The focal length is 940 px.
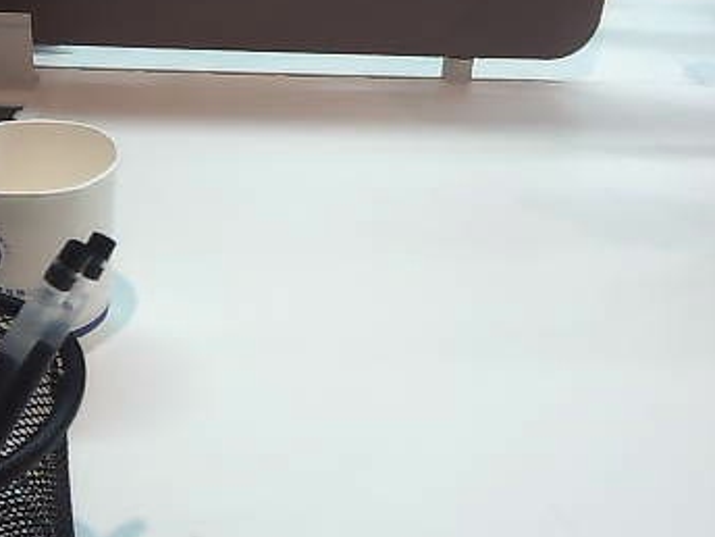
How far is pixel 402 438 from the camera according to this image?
0.373 meters

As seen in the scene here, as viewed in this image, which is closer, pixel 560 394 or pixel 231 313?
pixel 560 394

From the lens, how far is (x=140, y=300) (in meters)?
0.443

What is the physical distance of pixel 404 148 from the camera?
0.622 m

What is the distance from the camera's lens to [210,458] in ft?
1.160

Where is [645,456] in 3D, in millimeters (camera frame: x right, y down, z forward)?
(110, 72, 375)

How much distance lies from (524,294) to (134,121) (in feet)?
1.000

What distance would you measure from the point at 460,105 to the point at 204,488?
1.416 feet

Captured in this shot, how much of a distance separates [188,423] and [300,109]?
34.9cm

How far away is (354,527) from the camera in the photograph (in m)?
0.330

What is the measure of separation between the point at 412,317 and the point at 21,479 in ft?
0.833

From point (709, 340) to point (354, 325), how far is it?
0.164 m

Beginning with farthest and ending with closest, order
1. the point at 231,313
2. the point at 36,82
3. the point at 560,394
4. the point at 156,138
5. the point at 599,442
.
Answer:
the point at 36,82 > the point at 156,138 > the point at 231,313 > the point at 560,394 > the point at 599,442

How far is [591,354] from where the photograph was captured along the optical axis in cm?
43.2

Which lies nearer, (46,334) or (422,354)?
(46,334)

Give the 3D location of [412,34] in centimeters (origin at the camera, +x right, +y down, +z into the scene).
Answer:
(4.2, -17.7, 71.2)

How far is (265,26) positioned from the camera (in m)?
0.697

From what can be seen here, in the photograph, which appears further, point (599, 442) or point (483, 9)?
point (483, 9)

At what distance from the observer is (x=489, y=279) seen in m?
0.484

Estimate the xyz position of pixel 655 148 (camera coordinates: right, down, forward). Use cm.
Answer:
(20.0, -8.1, 65.0)

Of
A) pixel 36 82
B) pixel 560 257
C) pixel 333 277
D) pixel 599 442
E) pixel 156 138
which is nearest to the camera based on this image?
pixel 599 442

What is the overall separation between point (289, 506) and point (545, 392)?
128 millimetres

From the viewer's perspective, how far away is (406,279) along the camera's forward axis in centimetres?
47.8
